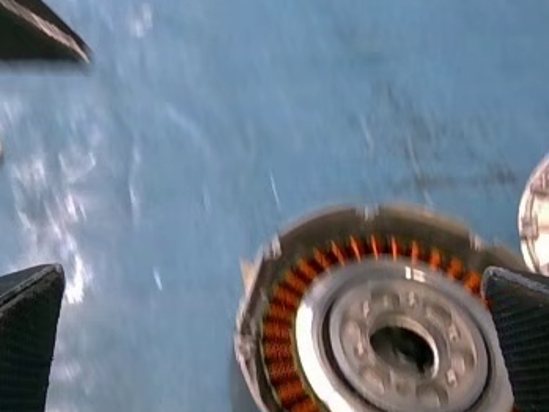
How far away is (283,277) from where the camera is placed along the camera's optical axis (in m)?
0.180

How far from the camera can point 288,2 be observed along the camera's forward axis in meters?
0.342

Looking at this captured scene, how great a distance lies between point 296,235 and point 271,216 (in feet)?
0.163

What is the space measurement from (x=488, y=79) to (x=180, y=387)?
22.1 cm

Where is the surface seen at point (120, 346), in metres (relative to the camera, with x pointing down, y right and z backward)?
(0.044, -0.048, -0.188)

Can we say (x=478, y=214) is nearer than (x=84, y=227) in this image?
No

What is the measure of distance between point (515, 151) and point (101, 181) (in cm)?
17.7

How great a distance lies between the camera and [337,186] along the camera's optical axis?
0.250 metres

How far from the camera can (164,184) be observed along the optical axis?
0.238 m

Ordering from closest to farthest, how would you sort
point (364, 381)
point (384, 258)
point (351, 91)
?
point (364, 381) → point (384, 258) → point (351, 91)

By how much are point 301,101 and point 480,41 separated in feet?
0.383

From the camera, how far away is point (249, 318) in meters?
0.167

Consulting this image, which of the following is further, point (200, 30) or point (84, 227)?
point (200, 30)

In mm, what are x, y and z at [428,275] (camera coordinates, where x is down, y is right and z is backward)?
(21, 45, -188)

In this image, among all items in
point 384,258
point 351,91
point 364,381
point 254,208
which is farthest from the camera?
point 351,91

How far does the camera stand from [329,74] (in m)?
0.301

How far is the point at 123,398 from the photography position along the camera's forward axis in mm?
177

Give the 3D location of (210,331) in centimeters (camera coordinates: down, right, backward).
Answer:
(4.1, -2.1, -19.7)

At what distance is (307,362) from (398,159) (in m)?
0.129

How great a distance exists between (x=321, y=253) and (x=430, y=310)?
35mm

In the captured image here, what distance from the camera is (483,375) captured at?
0.166m

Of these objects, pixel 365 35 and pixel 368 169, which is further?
pixel 365 35

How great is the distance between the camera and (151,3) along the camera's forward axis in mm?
323
